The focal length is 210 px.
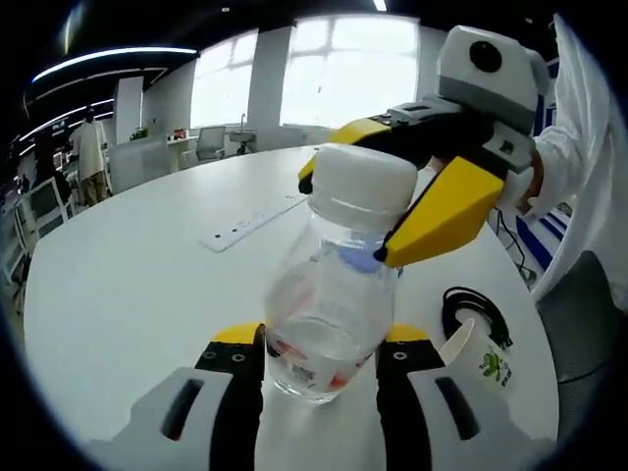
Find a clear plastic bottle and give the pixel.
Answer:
[330,314]

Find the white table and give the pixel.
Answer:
(128, 294)

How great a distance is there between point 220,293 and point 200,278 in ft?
0.137

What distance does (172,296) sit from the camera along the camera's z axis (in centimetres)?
19.5

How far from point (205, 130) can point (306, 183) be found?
318.3cm

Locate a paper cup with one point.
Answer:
(482, 358)

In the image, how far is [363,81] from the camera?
1.970 metres

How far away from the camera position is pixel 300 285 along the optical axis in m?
0.073

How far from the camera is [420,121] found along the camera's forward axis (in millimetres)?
87

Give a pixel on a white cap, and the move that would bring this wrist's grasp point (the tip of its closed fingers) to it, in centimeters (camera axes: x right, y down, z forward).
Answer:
(363,182), offset (1.3, -6.4, -7.4)

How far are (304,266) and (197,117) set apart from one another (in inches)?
178.91

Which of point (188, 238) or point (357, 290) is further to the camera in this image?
point (188, 238)

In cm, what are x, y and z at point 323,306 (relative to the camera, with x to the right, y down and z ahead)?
(0.1, 2.6, 7.1)

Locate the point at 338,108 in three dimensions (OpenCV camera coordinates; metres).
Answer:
(0.219, -1.568, 2.245)

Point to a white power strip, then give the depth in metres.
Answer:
(250, 226), 0.363 metres

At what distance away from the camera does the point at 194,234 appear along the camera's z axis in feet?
1.038

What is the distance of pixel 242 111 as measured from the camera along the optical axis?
2763 millimetres

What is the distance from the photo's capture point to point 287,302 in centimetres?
7.6

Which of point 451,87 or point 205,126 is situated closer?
point 451,87

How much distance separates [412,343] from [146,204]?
611 mm

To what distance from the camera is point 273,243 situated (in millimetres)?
323

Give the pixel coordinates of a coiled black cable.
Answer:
[473, 303]

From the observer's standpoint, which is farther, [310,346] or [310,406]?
[310,406]
